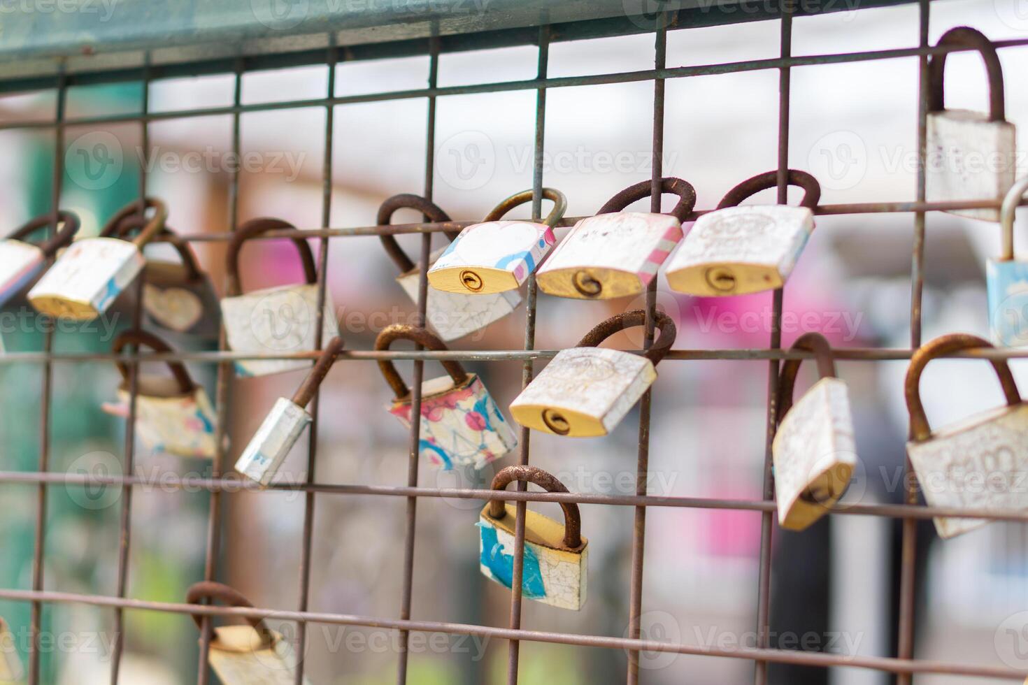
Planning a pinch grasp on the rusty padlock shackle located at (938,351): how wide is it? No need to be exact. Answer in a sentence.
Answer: From the image, the width of the rusty padlock shackle located at (938,351) is estimated at 0.03 metres.
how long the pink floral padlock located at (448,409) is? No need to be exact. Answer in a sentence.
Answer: The object referred to as the pink floral padlock located at (448,409) is roughly 0.06 metres long.
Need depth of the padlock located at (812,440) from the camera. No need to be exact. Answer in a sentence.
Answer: In this image, the depth of the padlock located at (812,440) is roughly 0.37 metres.
